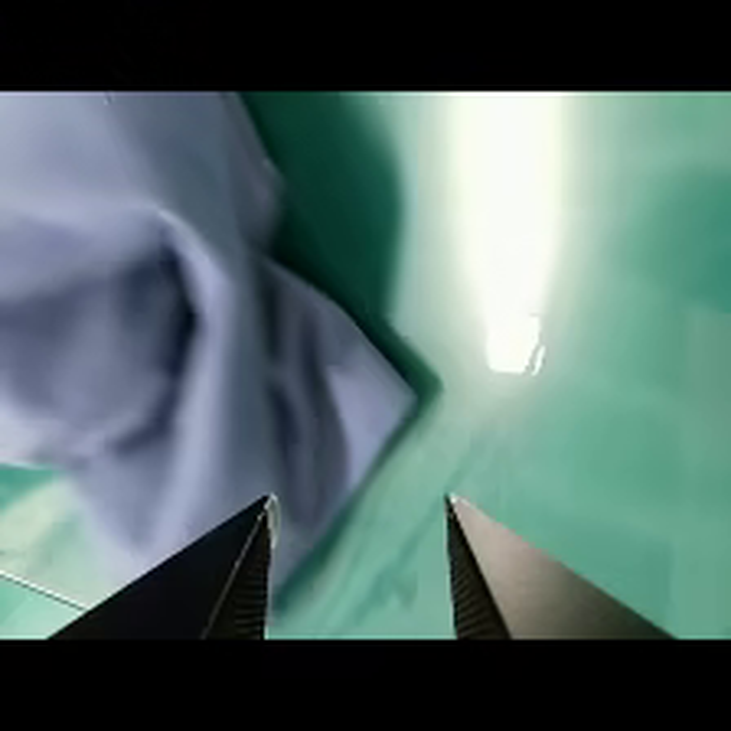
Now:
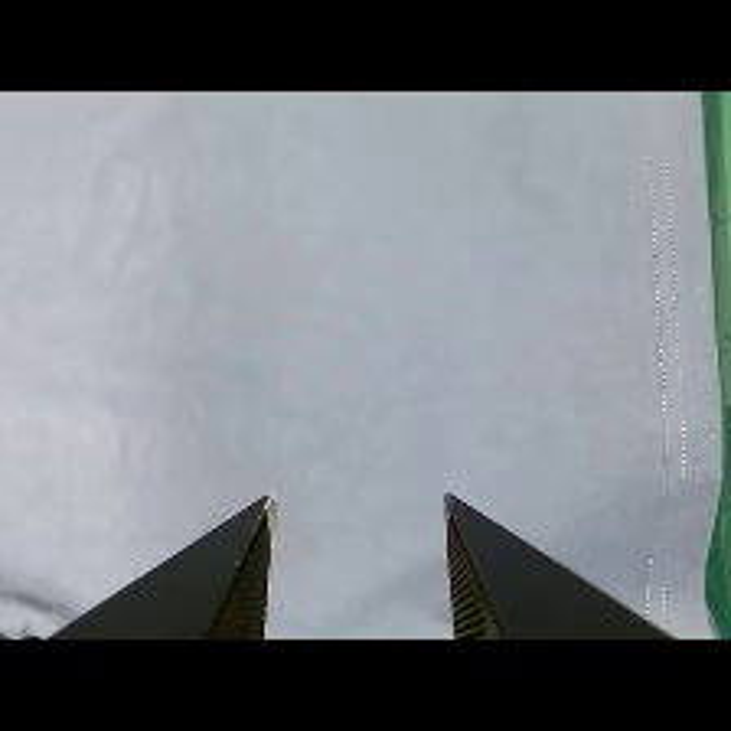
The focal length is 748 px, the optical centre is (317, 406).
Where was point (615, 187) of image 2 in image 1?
out of view
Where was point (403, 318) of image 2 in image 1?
out of view
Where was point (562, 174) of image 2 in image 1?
out of view
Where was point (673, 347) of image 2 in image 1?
out of view
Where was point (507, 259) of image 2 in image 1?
out of view
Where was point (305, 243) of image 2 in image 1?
out of view
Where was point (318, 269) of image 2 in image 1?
out of view
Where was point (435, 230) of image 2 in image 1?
out of view
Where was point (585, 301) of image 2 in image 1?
out of view
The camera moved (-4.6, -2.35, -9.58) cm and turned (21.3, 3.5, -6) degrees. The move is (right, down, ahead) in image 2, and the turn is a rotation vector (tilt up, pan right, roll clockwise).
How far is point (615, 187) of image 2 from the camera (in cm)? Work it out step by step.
Same point in image 1: out of view, so can't triangulate
Estimated depth ≈ 27.9 cm
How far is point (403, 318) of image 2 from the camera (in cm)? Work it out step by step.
Same point in image 1: out of view, so can't triangulate
Estimated depth ≈ 32.5 cm
